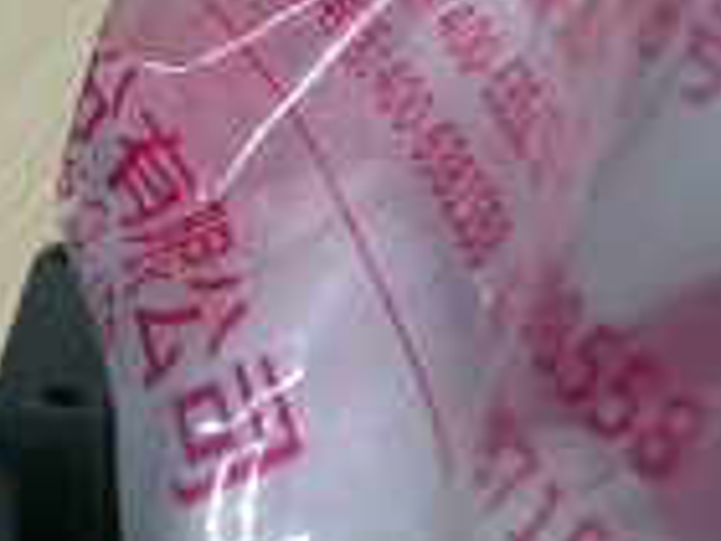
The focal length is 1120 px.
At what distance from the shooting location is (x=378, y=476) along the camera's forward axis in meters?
0.079

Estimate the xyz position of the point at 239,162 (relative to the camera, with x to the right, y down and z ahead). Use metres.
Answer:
(-0.011, -0.009, 0.098)

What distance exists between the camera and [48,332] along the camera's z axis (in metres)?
0.092

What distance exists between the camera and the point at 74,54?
10.46 inches

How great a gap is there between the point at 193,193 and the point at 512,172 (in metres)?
0.027

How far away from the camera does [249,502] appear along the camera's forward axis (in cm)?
7.9

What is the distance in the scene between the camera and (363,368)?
84 mm

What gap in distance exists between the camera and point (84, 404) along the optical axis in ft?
0.273

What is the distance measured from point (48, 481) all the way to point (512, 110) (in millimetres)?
48

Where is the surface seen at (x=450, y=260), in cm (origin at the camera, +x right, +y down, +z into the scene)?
(0.7, -0.1, 8.9)

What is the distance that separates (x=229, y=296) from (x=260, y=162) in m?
0.014

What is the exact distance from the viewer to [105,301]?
9.3 cm

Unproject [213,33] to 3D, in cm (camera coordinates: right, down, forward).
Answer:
(-1.5, -2.3, 11.0)

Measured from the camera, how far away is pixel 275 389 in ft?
0.276

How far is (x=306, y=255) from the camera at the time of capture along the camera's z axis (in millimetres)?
91
